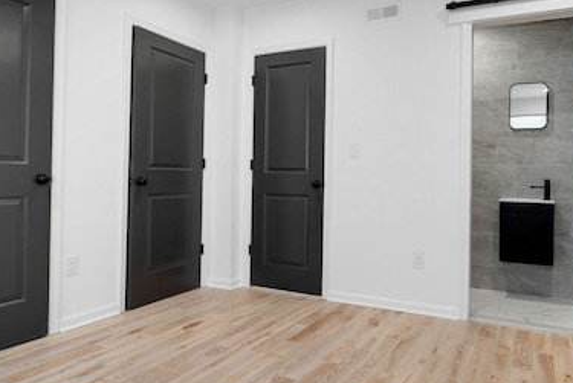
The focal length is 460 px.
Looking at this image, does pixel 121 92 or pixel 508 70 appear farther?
pixel 508 70

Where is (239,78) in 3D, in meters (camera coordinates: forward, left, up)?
(4.26, 0.42, 1.05)

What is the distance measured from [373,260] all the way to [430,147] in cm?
99

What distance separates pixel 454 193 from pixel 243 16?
8.29 feet

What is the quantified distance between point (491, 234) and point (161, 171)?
300 cm

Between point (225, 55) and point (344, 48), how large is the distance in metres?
1.15

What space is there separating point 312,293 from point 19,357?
2.07 meters

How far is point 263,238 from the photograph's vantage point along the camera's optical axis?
419 centimetres

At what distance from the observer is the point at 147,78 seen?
11.8 ft

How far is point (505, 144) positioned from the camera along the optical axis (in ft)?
13.6

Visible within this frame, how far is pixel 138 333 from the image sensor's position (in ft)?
10.1

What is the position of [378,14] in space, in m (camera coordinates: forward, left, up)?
(3.57, -0.74, 1.42)

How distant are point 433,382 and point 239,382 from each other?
957 millimetres

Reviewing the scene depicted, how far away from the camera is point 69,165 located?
10.2 ft

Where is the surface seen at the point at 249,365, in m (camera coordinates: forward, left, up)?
(2.55, 0.18, -0.92)

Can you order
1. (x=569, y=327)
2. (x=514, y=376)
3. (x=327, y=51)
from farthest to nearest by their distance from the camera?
(x=327, y=51)
(x=569, y=327)
(x=514, y=376)

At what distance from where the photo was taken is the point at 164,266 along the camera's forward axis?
3.86 metres

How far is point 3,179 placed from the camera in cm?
276

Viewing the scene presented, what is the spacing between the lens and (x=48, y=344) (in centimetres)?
291

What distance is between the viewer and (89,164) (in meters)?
3.24

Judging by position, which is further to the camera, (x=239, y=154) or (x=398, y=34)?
(x=239, y=154)

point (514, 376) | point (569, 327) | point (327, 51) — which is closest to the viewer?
point (514, 376)
